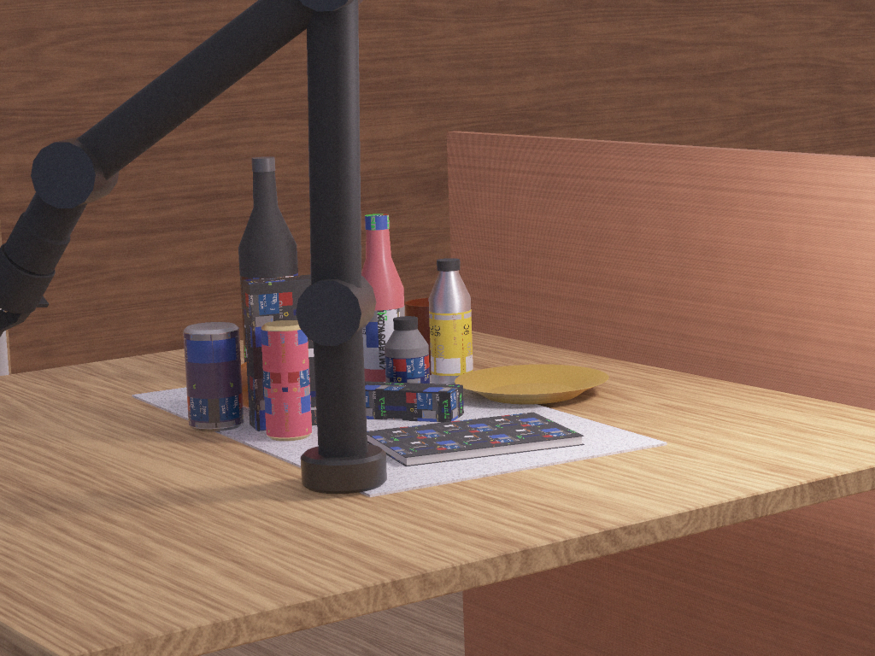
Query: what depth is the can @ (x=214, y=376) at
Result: Looks like 2.37 metres.
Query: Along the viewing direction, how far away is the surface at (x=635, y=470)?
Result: About 2.13 metres.
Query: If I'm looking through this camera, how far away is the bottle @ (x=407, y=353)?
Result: Estimated at 2.45 metres.
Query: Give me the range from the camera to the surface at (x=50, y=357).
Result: Roughly 4.97 metres.
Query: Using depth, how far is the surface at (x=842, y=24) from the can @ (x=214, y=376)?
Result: Estimated: 4.44 metres.
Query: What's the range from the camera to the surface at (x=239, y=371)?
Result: That's 2.39 metres.
